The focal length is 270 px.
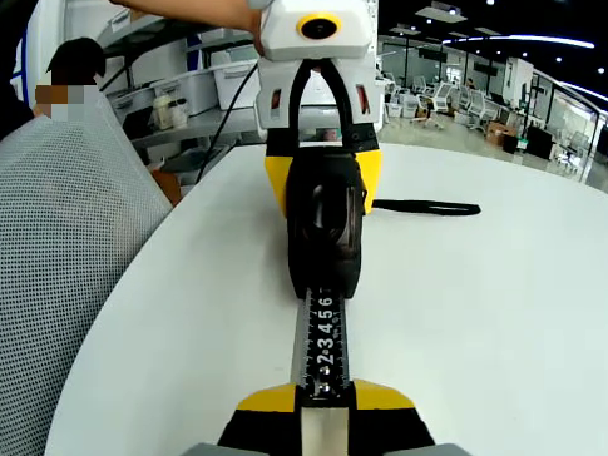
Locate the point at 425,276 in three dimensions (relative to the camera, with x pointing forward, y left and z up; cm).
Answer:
(18.8, -9.4, -3.6)

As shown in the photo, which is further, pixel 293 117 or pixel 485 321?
pixel 293 117

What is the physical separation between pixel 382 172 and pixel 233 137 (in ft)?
4.67

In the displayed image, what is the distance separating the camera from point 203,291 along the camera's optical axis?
18.8 centimetres

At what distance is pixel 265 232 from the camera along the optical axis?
0.25 metres

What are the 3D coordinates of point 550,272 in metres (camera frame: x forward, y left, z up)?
(0.176, -0.244, -0.036)

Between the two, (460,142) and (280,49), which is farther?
(460,142)

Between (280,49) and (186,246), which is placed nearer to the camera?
(280,49)

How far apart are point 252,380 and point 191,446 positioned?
5.5 cm

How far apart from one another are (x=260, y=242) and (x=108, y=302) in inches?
5.98

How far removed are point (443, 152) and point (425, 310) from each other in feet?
1.32

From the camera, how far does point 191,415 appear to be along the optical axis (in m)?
0.11

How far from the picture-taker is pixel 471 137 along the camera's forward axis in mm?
3828

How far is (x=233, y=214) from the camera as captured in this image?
0.909 ft

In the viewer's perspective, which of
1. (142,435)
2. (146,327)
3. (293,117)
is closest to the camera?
(142,435)

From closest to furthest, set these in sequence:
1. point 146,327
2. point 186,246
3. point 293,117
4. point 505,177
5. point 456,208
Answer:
point 146,327
point 293,117
point 186,246
point 456,208
point 505,177

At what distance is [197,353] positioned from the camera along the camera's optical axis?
144 millimetres

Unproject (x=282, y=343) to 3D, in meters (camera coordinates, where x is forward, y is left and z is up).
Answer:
(0.149, 0.014, -0.069)

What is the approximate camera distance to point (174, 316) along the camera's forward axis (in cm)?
16.8

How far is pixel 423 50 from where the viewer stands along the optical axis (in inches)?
174.98

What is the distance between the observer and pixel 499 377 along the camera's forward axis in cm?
11.0

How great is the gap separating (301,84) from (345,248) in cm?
13.6

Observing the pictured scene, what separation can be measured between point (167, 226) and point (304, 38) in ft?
0.76
